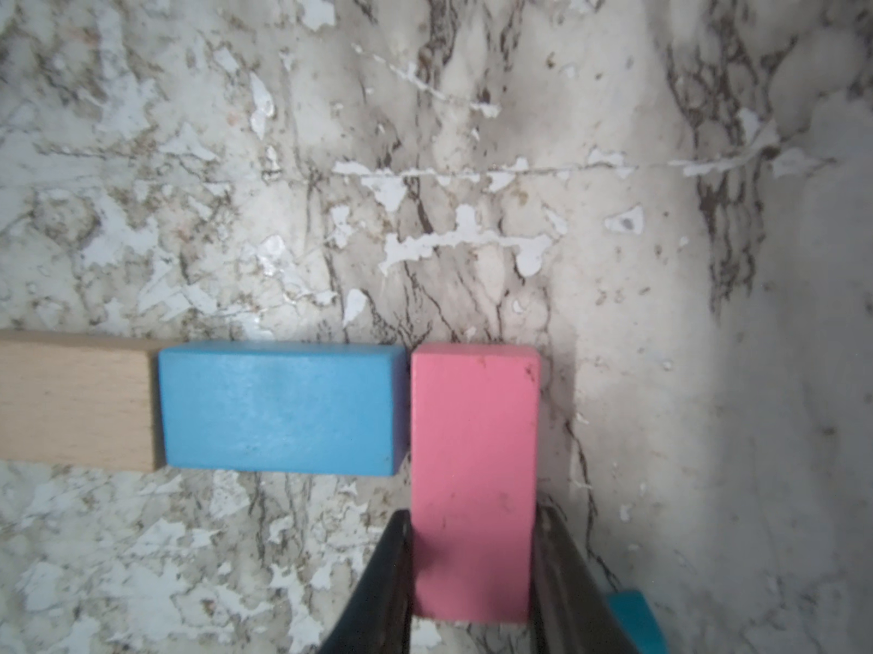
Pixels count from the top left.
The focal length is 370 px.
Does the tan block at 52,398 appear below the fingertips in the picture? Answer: no
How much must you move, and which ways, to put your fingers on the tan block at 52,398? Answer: left: 10.2 centimeters; up: 3.3 centimeters; forward: 0.9 centimeters
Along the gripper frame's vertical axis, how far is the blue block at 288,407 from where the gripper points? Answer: up: 3.3 centimeters
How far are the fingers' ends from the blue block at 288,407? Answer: ~5.4 centimeters
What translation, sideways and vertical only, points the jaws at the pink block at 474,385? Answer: right: 0.2 centimeters; up: 4.1 centimeters
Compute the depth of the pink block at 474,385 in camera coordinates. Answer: ~8.1 centimeters
